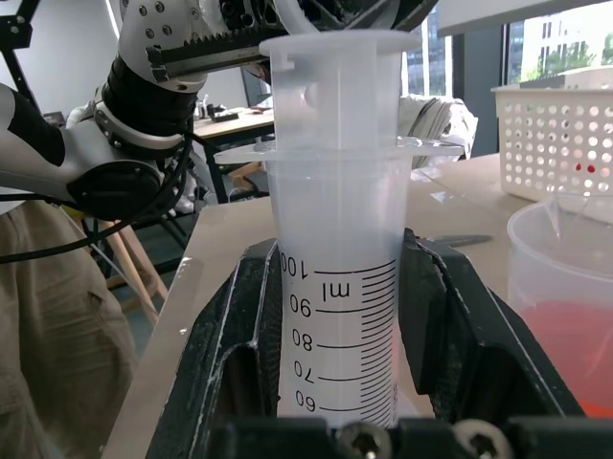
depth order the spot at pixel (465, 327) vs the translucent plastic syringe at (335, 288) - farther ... The translucent plastic syringe at (335, 288).
